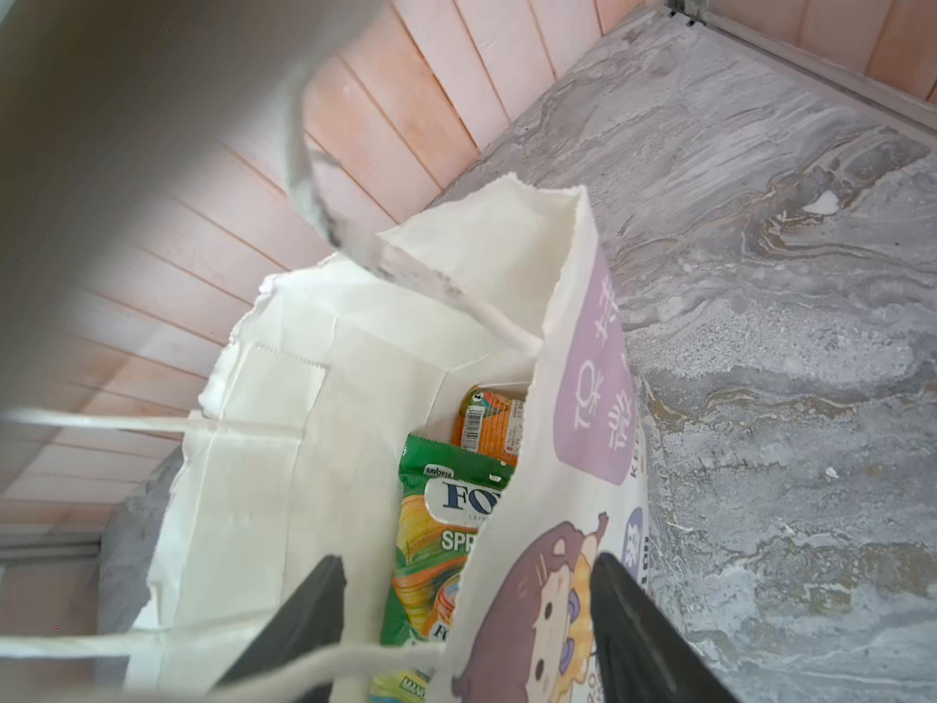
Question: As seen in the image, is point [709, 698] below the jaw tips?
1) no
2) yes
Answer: 2

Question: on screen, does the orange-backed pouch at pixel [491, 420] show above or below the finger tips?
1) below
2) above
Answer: 2

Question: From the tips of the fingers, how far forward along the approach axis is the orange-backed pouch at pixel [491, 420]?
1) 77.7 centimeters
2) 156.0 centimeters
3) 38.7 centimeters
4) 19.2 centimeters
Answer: 4

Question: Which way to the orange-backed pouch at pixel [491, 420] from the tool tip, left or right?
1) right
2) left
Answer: 1

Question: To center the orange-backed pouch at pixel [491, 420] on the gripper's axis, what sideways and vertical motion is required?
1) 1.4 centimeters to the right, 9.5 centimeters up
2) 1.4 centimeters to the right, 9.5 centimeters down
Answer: 2

